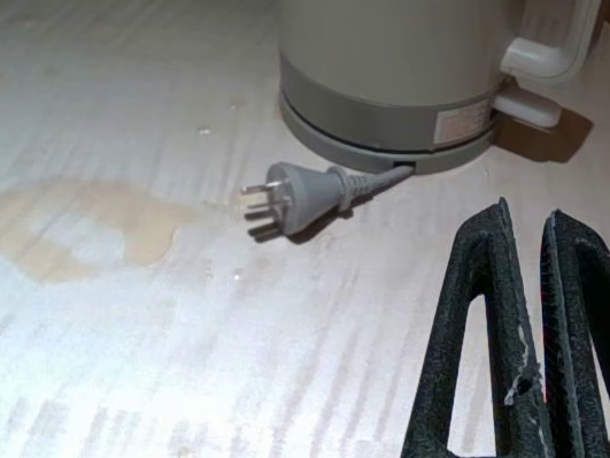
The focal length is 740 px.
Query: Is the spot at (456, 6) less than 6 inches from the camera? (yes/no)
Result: No
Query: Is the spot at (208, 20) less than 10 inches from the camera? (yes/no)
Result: No
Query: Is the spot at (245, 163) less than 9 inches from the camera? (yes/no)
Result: No
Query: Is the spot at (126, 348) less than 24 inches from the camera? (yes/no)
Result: Yes
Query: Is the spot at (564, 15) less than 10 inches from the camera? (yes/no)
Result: No
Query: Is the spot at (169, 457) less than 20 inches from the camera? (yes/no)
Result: Yes
